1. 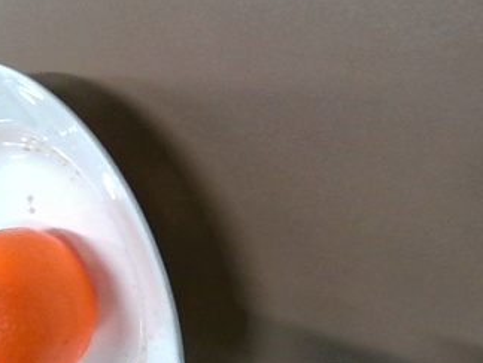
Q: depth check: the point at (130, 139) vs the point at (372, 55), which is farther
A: the point at (130, 139)
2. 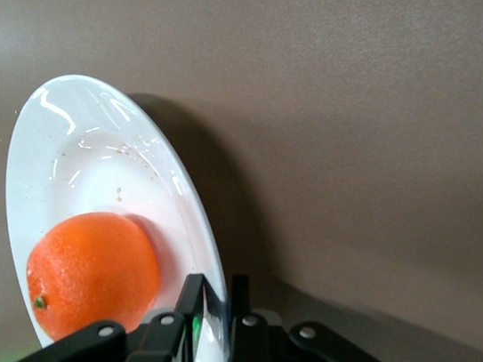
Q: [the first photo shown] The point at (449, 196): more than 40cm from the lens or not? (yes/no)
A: no
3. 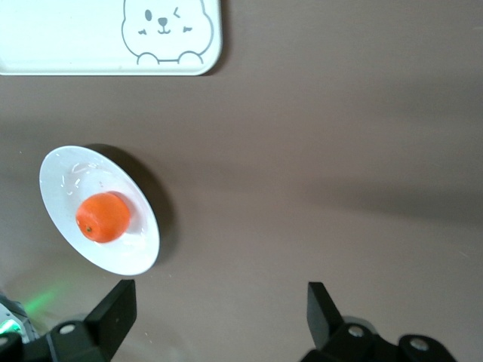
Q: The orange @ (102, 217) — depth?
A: ~40.7cm
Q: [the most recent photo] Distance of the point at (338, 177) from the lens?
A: ~31.7cm
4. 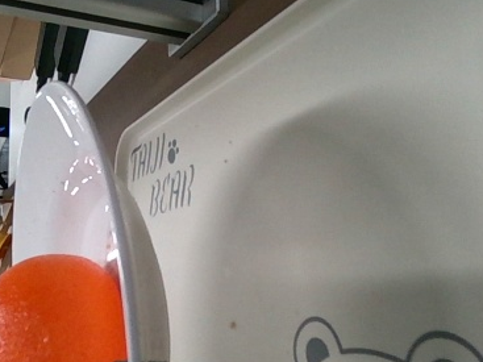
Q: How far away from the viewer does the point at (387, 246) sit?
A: ~21.7cm
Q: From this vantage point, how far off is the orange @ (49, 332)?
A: ~19.0cm
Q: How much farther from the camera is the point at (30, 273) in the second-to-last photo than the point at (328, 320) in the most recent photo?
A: 44.6cm
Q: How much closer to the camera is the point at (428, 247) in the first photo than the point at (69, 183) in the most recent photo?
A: 9.0cm
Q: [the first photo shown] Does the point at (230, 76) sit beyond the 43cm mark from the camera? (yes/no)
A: no
